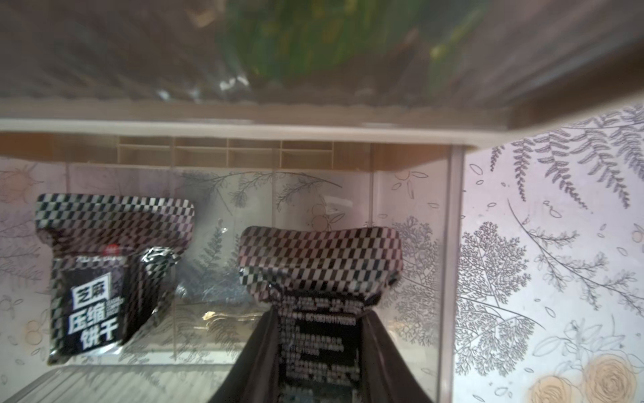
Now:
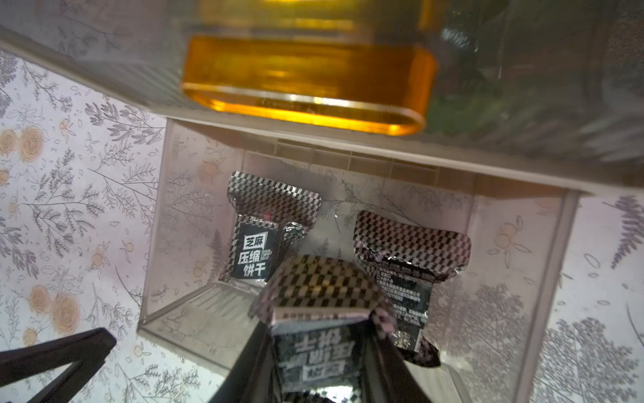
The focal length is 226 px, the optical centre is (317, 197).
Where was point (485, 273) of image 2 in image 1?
[394, 211]
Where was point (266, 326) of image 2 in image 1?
moved
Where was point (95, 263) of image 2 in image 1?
out of view
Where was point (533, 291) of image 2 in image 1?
[438, 214]
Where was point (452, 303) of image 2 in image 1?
hidden
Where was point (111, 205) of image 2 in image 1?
out of view
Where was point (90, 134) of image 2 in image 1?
out of view
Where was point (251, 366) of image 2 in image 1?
on the gripper
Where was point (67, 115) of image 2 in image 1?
out of view
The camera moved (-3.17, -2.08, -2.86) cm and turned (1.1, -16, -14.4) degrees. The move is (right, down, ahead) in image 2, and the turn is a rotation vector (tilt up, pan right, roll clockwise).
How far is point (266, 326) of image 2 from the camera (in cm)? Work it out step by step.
Match in image 1: it moved, so can't triangulate
Depth by eye ≈ 6.8 cm
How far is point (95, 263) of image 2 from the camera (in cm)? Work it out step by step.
Match in image 1: out of view, so can't triangulate
Depth by eye ≈ 22.7 cm
